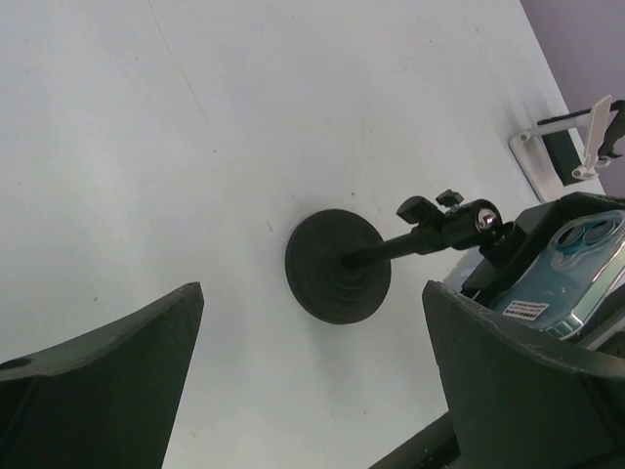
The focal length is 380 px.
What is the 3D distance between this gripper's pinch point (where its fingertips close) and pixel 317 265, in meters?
0.206

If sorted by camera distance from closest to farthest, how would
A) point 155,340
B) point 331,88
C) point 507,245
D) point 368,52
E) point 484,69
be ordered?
point 155,340
point 507,245
point 331,88
point 368,52
point 484,69

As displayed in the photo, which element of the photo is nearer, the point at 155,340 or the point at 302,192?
the point at 155,340

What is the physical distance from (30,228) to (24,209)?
0.014m

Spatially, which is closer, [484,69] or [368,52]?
[368,52]

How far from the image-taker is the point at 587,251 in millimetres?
179

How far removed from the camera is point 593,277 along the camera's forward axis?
0.167 meters

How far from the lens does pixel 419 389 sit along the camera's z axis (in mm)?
389

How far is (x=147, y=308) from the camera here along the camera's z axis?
113 mm

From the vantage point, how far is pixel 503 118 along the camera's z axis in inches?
22.79

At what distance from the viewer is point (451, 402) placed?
11.8cm

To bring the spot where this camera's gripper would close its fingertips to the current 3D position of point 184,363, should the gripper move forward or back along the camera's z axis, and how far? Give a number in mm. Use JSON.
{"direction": "back", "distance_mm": 20}

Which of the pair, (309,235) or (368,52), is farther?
(368,52)

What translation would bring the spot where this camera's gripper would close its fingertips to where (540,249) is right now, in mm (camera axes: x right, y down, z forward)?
(124, -11, 57)

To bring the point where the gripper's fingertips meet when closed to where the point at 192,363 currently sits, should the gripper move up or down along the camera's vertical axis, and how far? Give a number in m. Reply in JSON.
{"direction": "down", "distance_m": 0.081}

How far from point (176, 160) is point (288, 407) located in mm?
234

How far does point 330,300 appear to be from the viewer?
354mm

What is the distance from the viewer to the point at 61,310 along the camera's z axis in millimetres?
267

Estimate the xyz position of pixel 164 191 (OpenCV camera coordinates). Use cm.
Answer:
(-12.8, -3.9, 32.1)

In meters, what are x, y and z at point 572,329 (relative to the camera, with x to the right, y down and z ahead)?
(0.112, 0.040, 0.164)

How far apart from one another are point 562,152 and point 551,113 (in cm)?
8.2

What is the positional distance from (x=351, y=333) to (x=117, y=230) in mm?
225

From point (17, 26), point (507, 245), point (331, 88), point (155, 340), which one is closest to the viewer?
point (155, 340)

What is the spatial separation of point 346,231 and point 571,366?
1.036 feet

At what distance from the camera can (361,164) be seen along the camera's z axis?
428mm

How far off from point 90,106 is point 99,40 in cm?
6.6

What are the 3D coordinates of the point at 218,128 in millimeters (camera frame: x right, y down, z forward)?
(-92, -103, 359)
